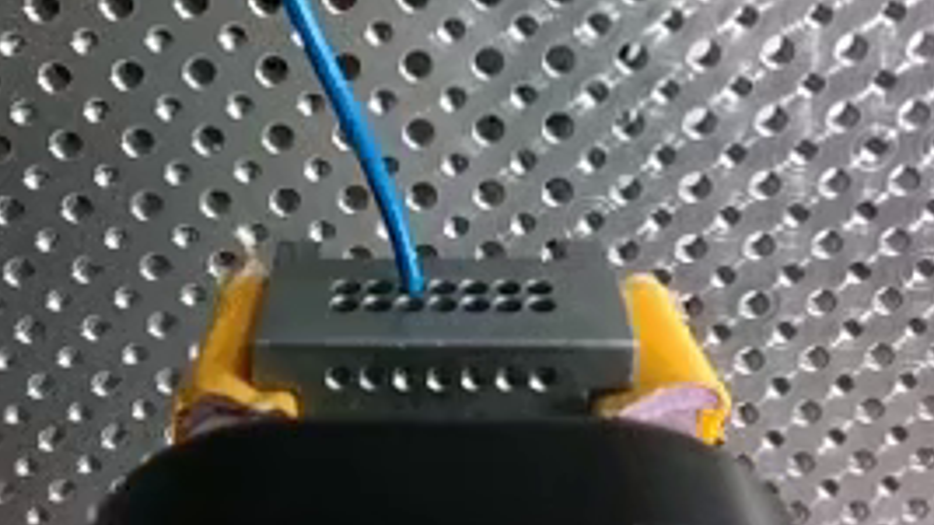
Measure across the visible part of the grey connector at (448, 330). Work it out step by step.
True size ≈ 4.1 cm
Edge pixels: (253, 330), (631, 330)
Size in the image = 631 - 253 = 378 px
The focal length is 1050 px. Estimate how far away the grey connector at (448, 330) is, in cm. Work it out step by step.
Distance = focal length * true size / size in the image = 1050 * 4.1 / 378 = 11.4 cm
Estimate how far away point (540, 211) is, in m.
0.311
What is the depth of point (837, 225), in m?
0.314
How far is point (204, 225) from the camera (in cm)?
31.3
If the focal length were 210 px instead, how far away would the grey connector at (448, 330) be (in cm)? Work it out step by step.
Distance = focal length * true size / size in the image = 210 * 4.1 / 378 = 2.3 cm
